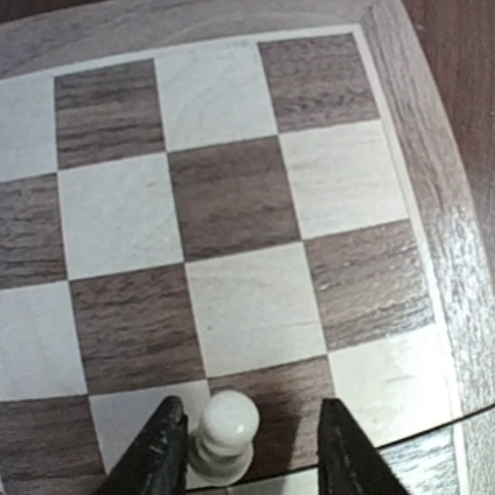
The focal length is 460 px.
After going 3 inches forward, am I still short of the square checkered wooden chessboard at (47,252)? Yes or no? No
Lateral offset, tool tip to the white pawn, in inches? Left 0.3 inches
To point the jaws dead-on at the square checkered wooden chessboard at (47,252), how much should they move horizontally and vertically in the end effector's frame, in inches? Left 2.1 inches, then up 0.9 inches
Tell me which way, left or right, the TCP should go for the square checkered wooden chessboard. Left
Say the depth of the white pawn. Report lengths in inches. 3.4 inches
